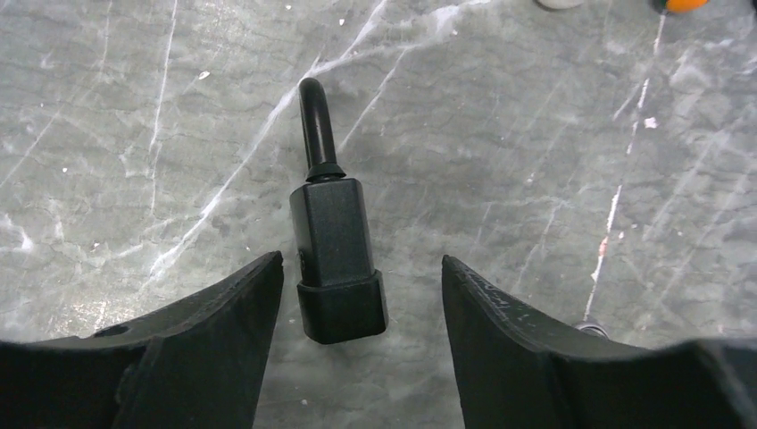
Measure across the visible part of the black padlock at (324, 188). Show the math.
Actual size ≈ 8.8 cm
Edges: (307, 79), (348, 340)
Size in the image = sqrt((348 - 307)^2 + (340 - 79)^2) = 264 px
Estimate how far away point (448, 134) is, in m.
0.18
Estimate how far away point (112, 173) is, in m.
0.15
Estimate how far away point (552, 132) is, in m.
0.19
